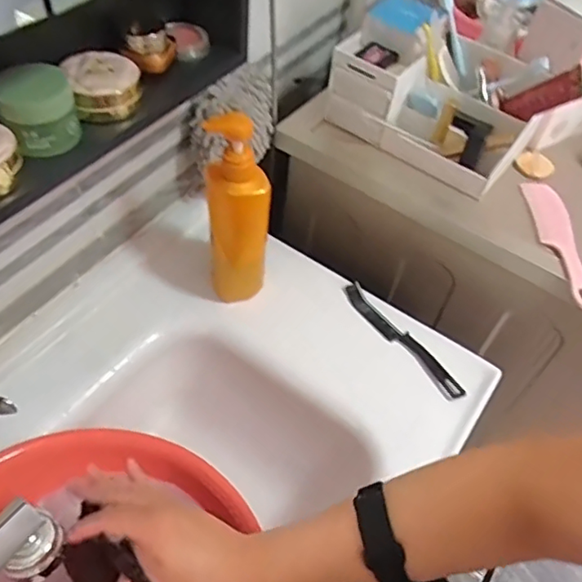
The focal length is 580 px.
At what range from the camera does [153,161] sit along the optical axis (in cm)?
76.6

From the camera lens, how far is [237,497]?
656mm

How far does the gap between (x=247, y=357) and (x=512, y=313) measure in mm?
359

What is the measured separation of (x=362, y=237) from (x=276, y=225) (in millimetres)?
167

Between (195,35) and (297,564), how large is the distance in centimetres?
52.6

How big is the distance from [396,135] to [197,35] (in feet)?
0.990

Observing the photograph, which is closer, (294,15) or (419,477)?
(419,477)

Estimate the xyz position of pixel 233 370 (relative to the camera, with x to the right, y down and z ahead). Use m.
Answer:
(-0.077, 0.106, 0.766)

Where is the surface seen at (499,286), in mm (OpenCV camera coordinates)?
(276, -5, 763)

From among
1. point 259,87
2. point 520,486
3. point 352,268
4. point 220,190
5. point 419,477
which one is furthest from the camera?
point 352,268

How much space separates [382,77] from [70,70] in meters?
0.390

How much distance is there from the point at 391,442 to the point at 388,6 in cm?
57.5

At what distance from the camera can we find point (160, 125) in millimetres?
747

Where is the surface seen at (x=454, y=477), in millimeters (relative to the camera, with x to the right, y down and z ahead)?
(113, 130, 399)

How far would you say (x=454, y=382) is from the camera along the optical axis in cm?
72.6

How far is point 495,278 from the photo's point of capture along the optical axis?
760 millimetres

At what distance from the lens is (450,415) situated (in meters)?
0.712

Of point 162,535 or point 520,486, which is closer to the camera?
point 520,486

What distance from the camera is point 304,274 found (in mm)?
827

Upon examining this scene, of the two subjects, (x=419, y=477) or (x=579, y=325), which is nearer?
(x=419, y=477)

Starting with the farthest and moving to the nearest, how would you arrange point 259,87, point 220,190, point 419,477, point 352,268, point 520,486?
1. point 352,268
2. point 259,87
3. point 220,190
4. point 419,477
5. point 520,486

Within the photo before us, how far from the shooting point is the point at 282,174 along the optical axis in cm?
87.9

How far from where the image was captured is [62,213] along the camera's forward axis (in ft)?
2.188
